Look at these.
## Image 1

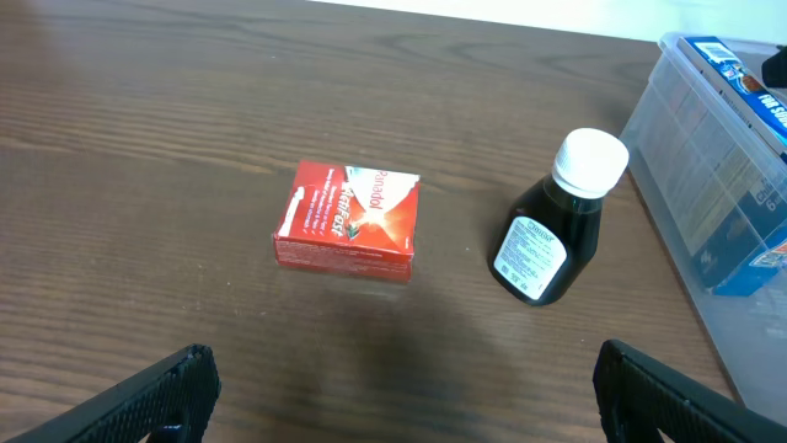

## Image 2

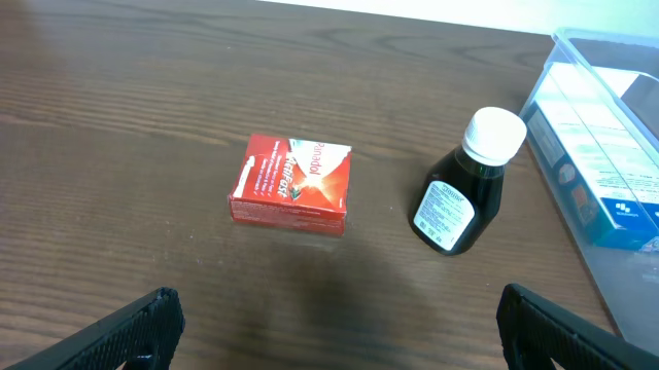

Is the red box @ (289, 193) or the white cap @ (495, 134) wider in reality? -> The red box
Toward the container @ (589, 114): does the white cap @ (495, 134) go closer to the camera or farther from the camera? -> Farther
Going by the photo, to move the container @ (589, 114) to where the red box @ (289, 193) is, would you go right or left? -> Left
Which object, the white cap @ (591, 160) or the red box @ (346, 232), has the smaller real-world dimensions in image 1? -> The white cap
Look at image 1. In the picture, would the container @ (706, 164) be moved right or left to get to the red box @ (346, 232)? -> Left
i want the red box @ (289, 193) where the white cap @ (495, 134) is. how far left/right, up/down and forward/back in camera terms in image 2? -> 120 millimetres right; 34 millimetres up; 61 millimetres back
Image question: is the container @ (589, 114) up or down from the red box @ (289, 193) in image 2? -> Up
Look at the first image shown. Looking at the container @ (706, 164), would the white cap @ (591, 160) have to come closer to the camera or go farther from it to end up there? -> Farther
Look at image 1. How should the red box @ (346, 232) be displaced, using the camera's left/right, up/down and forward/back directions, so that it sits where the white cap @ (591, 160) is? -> 120 millimetres right; 35 millimetres up; 60 millimetres back
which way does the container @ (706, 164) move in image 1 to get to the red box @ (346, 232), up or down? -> Down
